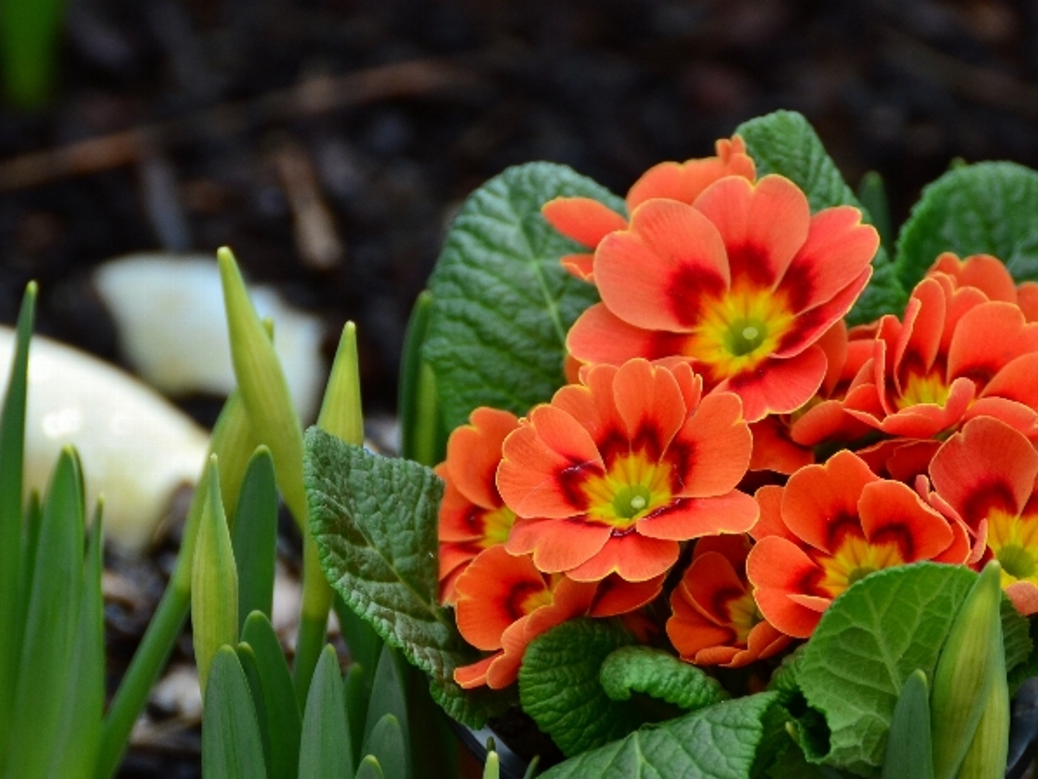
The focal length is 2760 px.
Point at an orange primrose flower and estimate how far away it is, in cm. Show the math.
Pixel: (731, 287)
Edges: (578, 319), (870, 270)
Apparent size = √((870 − 578)² + (319 − 270)²) = 296 px
Real size ≈ 4.1 cm
Depth = focal length × real size / apparent size = 2760 × 4.1 / 296 = 38.2 cm
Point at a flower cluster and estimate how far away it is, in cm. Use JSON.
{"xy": [783, 435], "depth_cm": 38.0}
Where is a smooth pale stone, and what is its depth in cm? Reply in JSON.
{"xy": [56, 418], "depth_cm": 55.3}
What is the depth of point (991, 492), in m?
0.363
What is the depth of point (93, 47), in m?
0.745
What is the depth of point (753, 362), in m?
0.376
